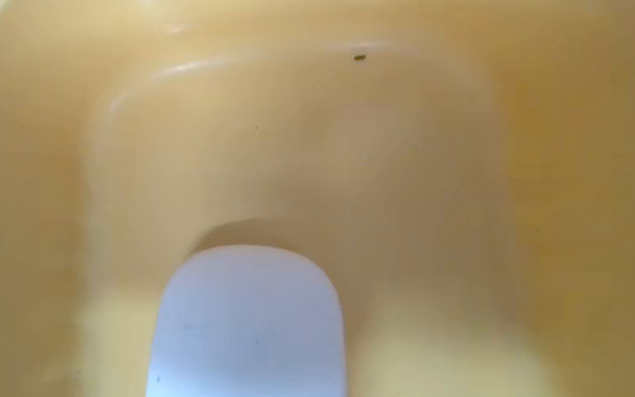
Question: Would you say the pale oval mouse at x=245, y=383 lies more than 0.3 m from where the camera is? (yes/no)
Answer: No

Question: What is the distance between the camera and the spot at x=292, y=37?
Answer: It's roughly 0.171 m from the lens.

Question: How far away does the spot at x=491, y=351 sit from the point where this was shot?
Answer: Its depth is about 0.168 m.

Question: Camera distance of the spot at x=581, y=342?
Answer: Depth: 0.153 m.

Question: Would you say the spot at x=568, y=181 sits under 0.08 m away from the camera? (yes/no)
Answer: No

